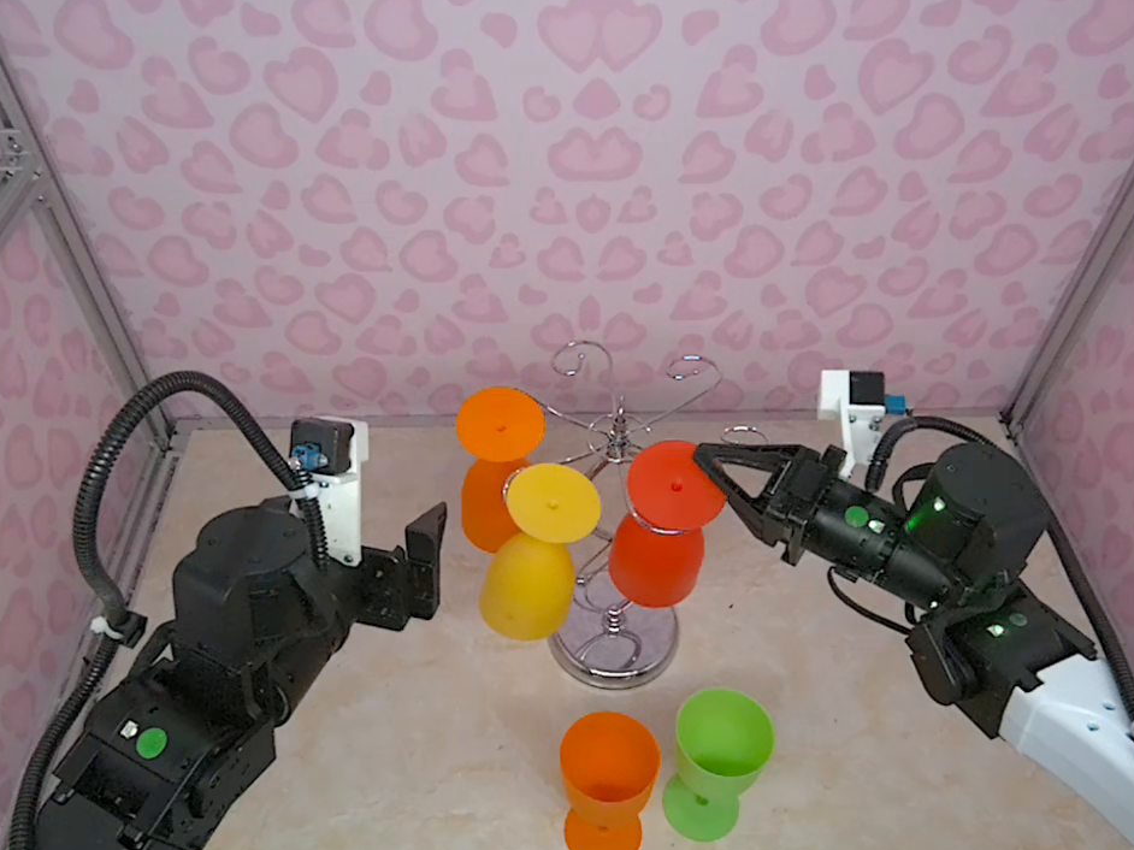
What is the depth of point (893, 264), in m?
1.083
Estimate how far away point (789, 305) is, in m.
1.132
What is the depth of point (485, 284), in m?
1.105
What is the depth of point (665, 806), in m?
0.894
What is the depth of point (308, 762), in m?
0.923
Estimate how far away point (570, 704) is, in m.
0.970
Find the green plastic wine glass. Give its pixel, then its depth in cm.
(725, 736), 82.4 cm
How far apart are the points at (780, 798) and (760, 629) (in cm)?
20.0
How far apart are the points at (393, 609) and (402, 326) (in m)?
0.634
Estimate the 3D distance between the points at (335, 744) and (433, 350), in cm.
51.4
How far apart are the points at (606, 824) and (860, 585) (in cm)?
39.1
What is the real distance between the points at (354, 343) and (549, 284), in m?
0.269
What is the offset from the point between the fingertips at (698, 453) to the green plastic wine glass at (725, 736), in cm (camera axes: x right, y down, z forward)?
4.8, 25.2, 13.8
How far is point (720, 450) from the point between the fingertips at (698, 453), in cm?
1.7
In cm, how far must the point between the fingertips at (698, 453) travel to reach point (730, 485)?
3.9
